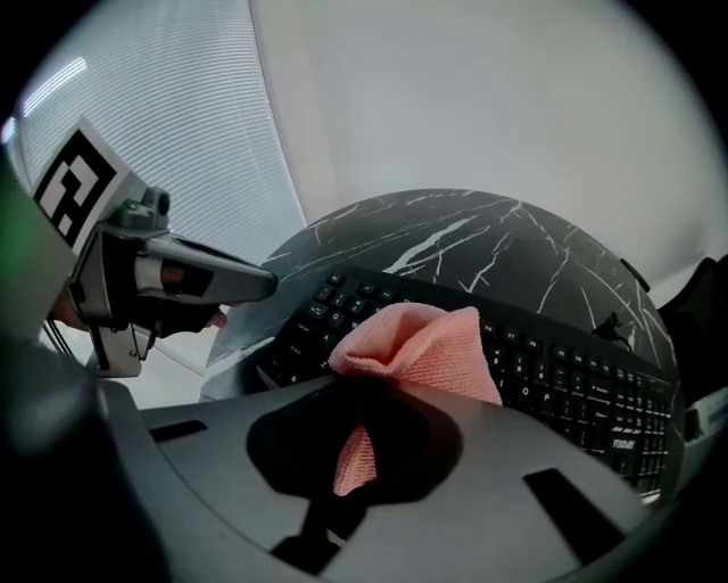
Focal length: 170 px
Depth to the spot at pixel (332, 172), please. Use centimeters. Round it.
97
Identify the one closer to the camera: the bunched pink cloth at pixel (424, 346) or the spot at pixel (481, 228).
bunched pink cloth at pixel (424, 346)
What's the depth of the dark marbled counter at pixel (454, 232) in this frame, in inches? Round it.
10
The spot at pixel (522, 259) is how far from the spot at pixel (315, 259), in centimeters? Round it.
32
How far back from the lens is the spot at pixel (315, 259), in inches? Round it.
10
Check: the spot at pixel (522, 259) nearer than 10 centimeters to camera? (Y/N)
N
